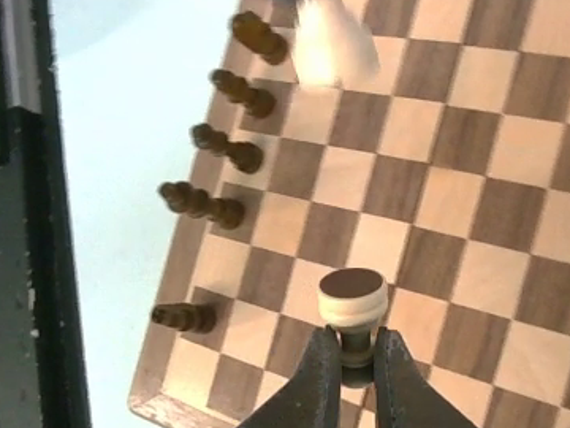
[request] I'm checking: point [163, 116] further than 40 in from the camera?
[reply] No.
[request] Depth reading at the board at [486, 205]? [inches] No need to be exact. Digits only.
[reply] 11
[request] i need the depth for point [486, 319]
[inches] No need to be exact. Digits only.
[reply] 11
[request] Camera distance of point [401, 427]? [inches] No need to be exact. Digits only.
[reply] 3
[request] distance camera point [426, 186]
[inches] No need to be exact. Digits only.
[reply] 12
